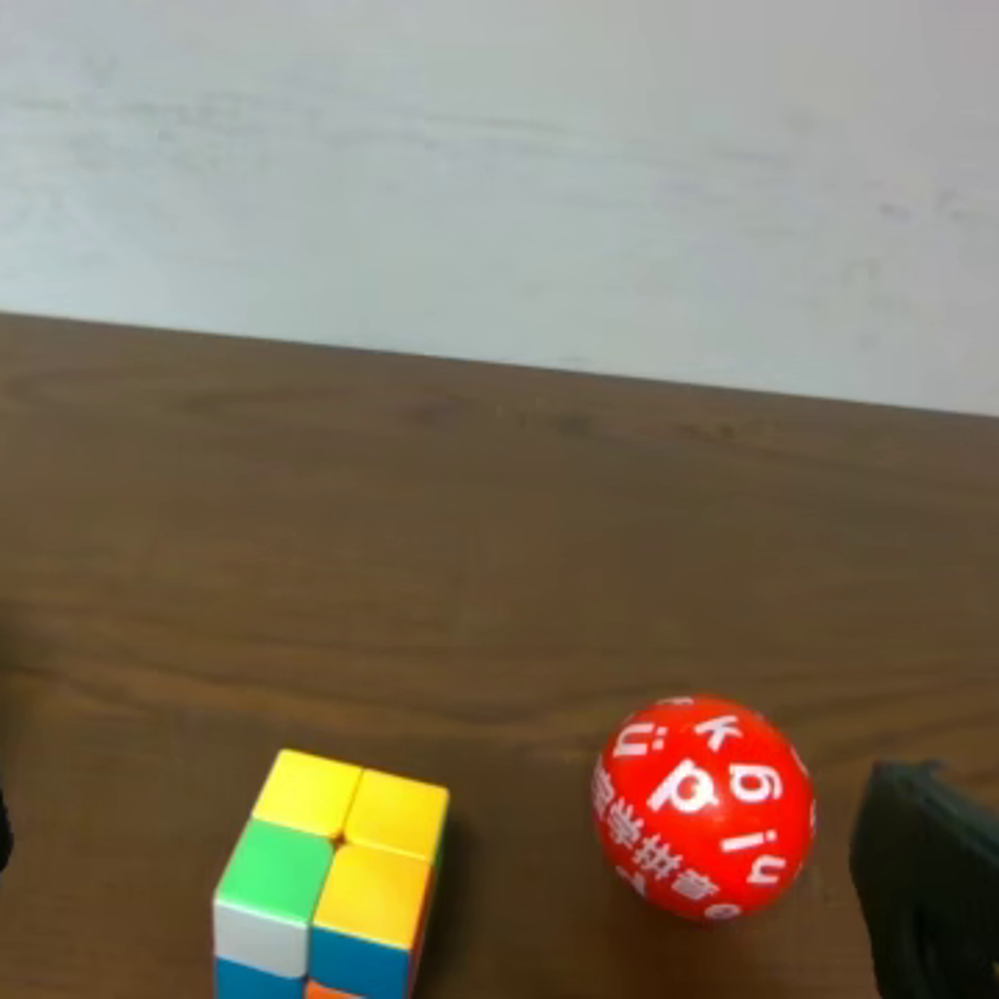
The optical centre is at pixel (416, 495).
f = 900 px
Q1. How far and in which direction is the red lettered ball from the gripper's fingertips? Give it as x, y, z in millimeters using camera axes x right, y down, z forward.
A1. (78, 49, 146)

